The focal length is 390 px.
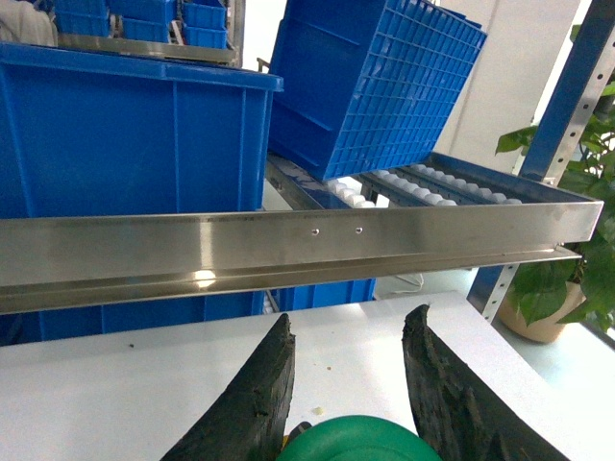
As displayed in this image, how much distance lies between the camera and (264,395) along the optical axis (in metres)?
0.070

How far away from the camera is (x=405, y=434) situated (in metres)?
0.075

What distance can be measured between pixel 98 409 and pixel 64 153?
0.842ft

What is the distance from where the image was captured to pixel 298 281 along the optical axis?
1.557 ft

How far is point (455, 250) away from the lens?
56.0 cm

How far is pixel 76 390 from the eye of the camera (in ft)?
1.332

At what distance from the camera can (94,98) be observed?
0.342 m

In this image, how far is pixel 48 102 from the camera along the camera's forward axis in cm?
33.3

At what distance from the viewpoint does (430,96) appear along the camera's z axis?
2.585 feet

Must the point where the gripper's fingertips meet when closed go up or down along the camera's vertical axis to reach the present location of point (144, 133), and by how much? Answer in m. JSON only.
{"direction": "up", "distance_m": 0.125}

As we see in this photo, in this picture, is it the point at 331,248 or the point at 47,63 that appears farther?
the point at 331,248

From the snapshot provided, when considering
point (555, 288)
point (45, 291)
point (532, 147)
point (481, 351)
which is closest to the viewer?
point (45, 291)

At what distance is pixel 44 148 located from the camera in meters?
0.348

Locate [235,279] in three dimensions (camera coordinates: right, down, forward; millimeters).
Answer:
(-88, 47, 443)

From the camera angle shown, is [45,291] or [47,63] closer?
[47,63]

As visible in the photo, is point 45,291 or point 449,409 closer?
point 449,409

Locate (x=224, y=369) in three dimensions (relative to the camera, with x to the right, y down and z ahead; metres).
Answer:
(-0.106, 0.155, 0.459)

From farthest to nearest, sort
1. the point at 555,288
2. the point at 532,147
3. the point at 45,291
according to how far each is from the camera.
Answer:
the point at 555,288, the point at 532,147, the point at 45,291

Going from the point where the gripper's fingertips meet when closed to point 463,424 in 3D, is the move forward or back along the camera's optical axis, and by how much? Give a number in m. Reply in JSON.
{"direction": "back", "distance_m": 0.035}

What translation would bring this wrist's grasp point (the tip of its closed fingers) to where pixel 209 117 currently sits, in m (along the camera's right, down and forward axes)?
(-0.114, -0.145, 0.287)

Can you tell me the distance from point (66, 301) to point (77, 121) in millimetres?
179

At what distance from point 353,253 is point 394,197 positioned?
12.03 inches

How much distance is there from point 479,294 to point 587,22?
52.9 centimetres

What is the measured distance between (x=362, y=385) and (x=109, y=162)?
14.89 inches

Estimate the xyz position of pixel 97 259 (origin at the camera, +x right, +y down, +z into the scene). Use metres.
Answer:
(-0.211, 0.020, 0.377)

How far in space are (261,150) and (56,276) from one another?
0.243 meters

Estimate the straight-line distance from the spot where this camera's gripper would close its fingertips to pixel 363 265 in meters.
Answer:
0.417
